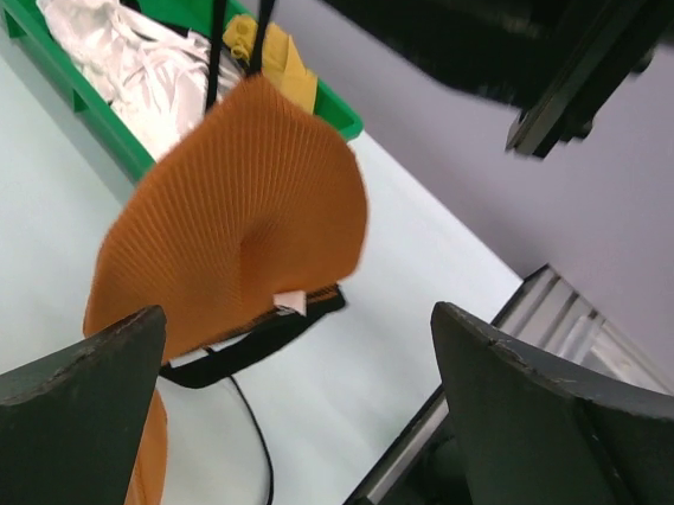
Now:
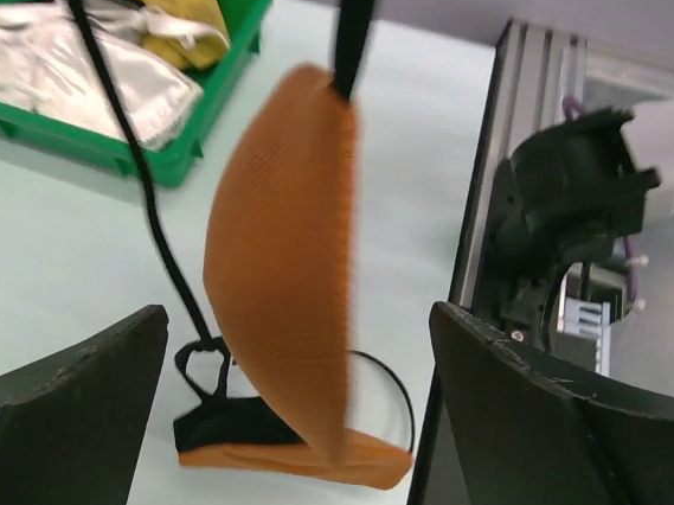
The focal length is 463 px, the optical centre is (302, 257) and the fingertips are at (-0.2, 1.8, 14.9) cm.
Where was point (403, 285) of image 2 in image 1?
[326, 444]
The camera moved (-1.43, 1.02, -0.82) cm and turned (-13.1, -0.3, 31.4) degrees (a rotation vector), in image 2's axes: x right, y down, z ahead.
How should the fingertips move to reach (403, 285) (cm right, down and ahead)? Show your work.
In image 1: (326, 444)
Lens distortion: small
Without the rotation = (326, 444) rotated by (13.1, 0.3, -31.4) degrees = (388, 297)
Parallax in x = 388 - 403 = -15 px
Pixels from centre = 388 - 302 = 86 px
Depth = (focal length * move right - pixels from centre * move ahead) / parallax = (463 * (-1.43) - 86 * (-0.82)) / (-15) = (-662.09 - (-70.52)) / (-15) = -591.57 / (-15) = 39.4 cm
Right of the camera = (x - centre x) * depth / focal length = (403 - 302) * 39.4 / 463 = 8.6 cm
Down from the camera = (y - centre y) * depth / focal length = (285 - 257) * 39.4 / 463 = 2.4 cm
Offset = (right, down, depth) - fingertips = (8.6, 2.4, 39.4) - (-0.2, 1.8, 14.9) = (8.8, 0.6, 24.5) cm
Would the fingertips close on that exact spot? no
